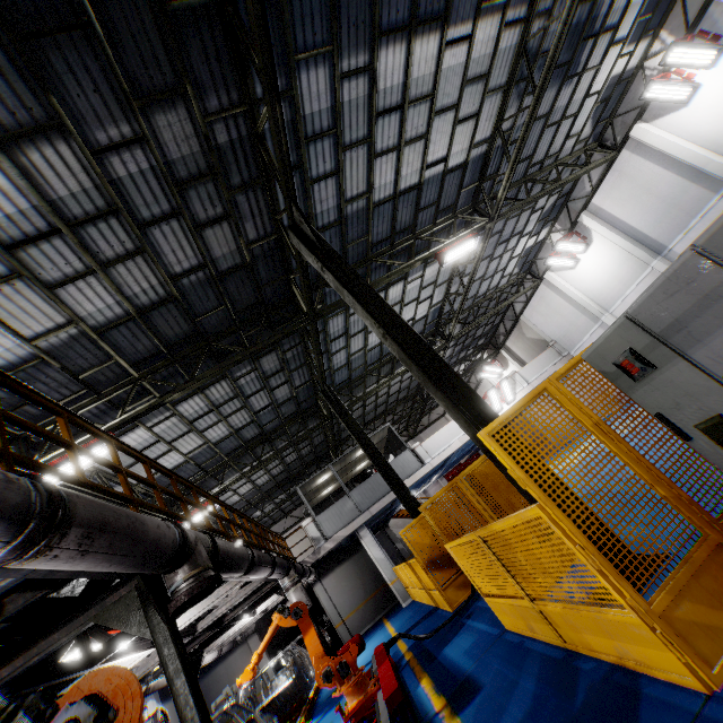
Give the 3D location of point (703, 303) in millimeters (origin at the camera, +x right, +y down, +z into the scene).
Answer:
(2345, -399, 2480)

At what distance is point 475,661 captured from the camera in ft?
18.7

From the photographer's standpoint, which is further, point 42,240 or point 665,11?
point 665,11

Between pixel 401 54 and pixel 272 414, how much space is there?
12.8 metres

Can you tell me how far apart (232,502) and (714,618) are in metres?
20.9

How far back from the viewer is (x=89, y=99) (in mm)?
5324

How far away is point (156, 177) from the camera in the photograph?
6566mm

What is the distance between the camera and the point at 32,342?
725 centimetres

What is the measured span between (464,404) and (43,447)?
9679mm

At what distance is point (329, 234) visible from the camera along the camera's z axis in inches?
399

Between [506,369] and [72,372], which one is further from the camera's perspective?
[506,369]

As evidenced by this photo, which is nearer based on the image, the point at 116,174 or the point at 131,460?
the point at 116,174

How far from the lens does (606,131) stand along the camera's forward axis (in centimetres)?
1528

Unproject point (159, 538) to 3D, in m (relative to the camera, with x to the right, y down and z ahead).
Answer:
(-1.95, 1.71, 3.49)

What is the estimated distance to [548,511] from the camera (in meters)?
3.07

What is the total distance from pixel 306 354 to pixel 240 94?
329 inches

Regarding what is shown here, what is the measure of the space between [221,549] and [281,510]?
24.0 meters

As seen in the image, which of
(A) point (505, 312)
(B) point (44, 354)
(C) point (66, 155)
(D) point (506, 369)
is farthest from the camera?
(D) point (506, 369)

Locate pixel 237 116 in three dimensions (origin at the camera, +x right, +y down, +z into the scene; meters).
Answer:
(-2.28, -4.50, 6.66)

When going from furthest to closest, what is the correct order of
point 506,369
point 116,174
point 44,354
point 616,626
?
point 506,369 → point 44,354 → point 116,174 → point 616,626

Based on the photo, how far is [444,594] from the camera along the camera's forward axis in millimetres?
9477

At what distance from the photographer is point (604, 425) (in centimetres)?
344

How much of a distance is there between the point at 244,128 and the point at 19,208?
3936 mm
